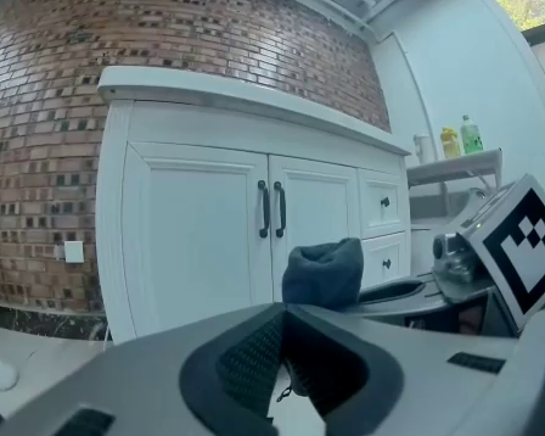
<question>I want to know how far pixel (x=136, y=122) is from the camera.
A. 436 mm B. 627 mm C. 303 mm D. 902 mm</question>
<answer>C. 303 mm</answer>
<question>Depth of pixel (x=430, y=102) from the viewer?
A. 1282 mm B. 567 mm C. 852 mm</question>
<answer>A. 1282 mm</answer>
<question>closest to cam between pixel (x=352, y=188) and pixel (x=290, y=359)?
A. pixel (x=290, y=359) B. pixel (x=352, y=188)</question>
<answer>A. pixel (x=290, y=359)</answer>
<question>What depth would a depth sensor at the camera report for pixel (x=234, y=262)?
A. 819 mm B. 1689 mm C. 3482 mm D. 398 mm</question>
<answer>D. 398 mm</answer>
